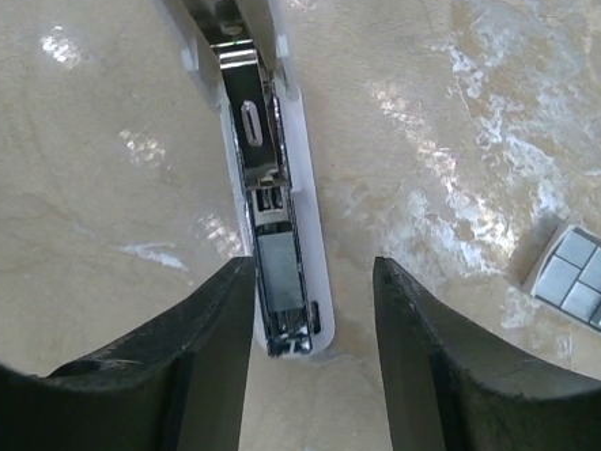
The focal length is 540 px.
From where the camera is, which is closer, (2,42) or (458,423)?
(458,423)

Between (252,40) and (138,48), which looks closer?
(252,40)

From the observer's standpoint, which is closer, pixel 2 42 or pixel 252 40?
pixel 252 40

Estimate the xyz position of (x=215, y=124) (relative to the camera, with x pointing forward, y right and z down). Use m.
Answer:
(0.198, -0.031, -0.037)

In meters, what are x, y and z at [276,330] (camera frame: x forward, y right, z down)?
(0.186, -0.008, 0.036)

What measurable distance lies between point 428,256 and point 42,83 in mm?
158

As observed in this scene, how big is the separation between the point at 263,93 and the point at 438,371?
0.104 meters

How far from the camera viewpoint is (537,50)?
188mm

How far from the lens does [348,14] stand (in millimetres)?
189

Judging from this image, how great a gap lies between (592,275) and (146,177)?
0.169 m

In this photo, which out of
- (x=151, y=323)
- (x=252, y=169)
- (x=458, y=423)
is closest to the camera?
(x=458, y=423)

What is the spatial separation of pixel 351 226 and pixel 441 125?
0.163 ft

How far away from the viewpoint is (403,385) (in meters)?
0.101

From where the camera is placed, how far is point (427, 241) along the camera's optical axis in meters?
0.201

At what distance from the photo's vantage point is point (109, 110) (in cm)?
19.9

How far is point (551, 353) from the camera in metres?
0.205

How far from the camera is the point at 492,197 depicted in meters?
0.197

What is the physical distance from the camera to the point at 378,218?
7.88 inches

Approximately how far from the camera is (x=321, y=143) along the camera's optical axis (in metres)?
0.197

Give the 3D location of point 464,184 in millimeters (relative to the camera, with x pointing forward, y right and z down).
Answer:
(197, 61, -15)

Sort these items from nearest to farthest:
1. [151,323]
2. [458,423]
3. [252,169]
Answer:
[458,423]
[151,323]
[252,169]

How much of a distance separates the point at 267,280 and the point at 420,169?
2.75 inches

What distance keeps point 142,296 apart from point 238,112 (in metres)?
0.091
